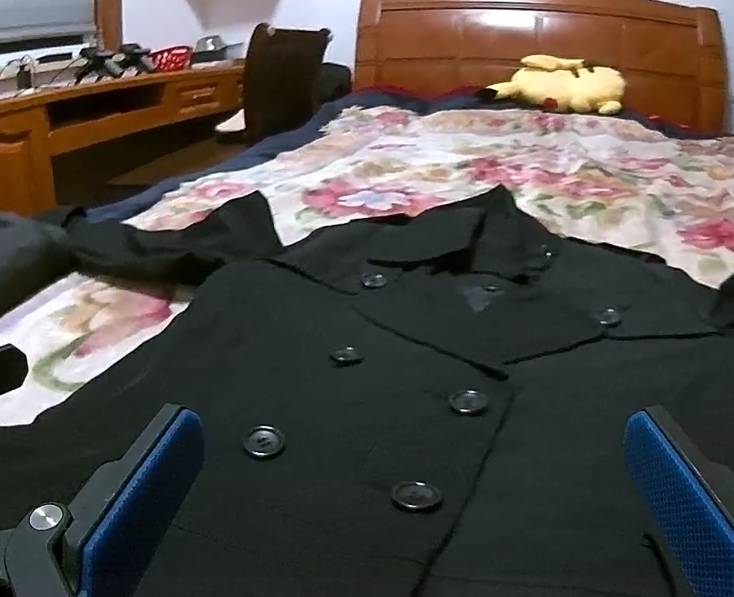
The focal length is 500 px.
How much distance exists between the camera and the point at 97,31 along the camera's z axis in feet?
4.641

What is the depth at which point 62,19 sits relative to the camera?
4.178 feet

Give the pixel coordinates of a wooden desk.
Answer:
(10, 135)

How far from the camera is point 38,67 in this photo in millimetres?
1144

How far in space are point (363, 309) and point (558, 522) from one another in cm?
20.2

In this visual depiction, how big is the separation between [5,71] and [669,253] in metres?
1.505

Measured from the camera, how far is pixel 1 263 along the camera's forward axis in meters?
0.414

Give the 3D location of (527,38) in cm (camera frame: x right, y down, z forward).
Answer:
(51.3, -84.7, 148.3)

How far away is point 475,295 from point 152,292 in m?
0.259

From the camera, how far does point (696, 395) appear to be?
220 mm

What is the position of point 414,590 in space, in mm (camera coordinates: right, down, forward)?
(13, 95, 149)

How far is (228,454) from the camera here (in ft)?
0.712

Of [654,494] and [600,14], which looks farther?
[600,14]

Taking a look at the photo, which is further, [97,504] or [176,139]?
[176,139]

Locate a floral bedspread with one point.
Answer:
[620, 184]

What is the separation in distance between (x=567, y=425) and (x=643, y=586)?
0.314 ft

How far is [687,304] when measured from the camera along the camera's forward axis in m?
0.305

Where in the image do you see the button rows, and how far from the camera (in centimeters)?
(417, 497), 18.9 centimeters

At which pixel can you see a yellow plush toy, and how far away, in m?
(567, 82), 1.355 m

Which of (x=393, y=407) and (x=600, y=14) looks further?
(x=600, y=14)

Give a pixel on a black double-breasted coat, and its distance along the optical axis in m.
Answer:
(417, 403), 0.250 m

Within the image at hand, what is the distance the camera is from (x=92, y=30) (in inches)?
55.02
